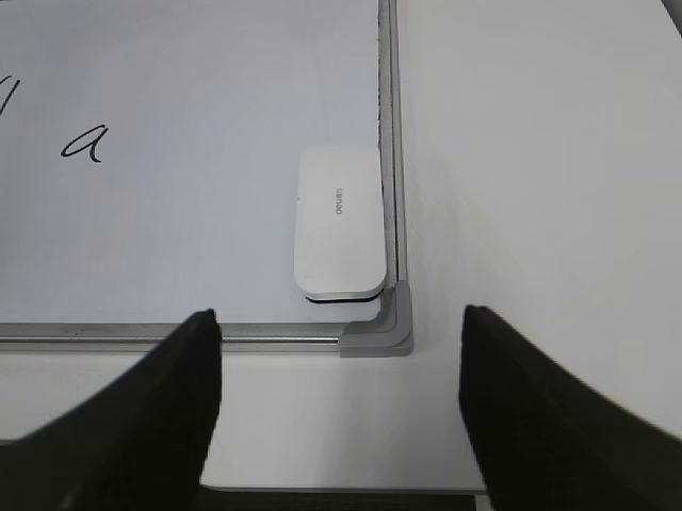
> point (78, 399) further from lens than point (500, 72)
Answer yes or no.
No.
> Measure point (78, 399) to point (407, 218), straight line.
They're about 25.7 centimeters apart.
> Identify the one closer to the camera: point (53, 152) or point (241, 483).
point (241, 483)
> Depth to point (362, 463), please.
Point (362, 463) sits about 30.6 centimeters away.
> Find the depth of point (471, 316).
Its depth is about 11.6 centimeters.
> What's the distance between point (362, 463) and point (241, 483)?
Around 7.2 centimeters, point to point.
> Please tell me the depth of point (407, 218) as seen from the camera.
About 39.8 centimeters.
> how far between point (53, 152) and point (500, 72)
They're about 40.3 centimeters apart.
